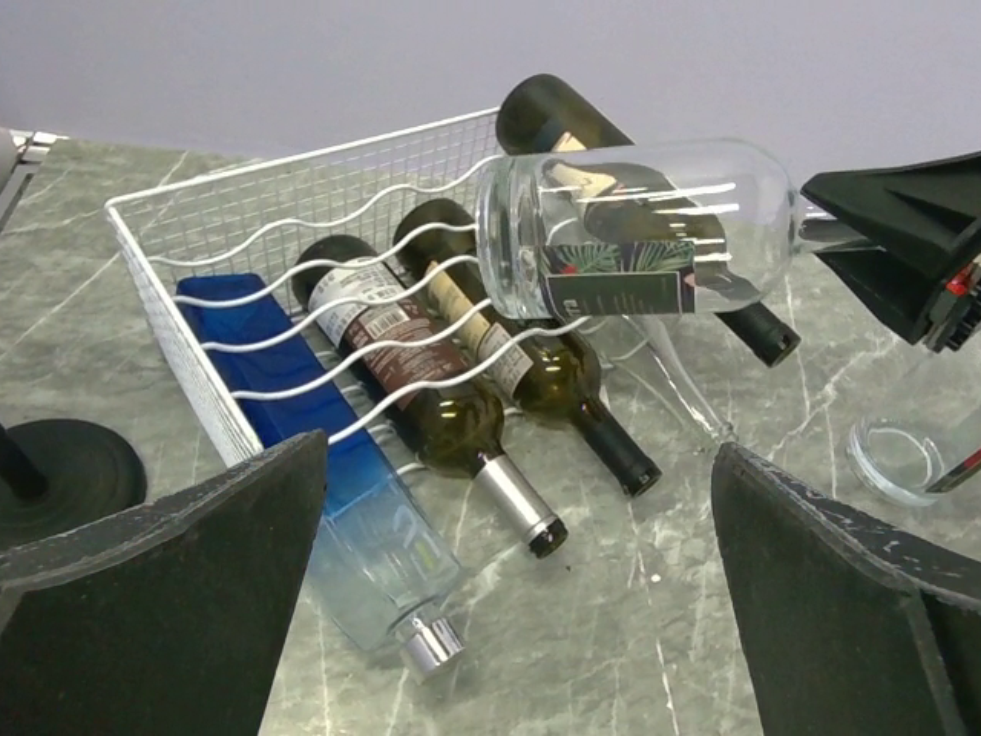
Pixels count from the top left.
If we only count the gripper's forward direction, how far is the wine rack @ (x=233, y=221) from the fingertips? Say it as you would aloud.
Twenty-eight centimetres.

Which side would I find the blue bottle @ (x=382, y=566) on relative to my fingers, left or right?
Left.

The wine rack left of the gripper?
Yes.

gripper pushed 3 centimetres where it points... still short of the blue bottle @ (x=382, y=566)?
Yes.

